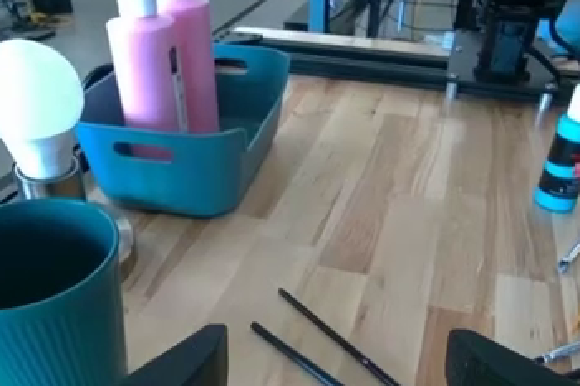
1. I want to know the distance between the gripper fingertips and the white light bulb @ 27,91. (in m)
0.26 m
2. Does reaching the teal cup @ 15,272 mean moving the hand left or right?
left
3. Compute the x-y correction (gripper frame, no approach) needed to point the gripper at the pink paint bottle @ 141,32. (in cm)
12 cm left and 8 cm up
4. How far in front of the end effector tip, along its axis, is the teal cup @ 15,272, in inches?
6 in
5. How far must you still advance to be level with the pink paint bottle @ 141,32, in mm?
303 mm
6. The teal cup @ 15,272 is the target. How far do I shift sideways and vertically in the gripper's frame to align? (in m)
0.15 m left and 0.04 m down
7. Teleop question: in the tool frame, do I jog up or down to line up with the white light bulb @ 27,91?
up
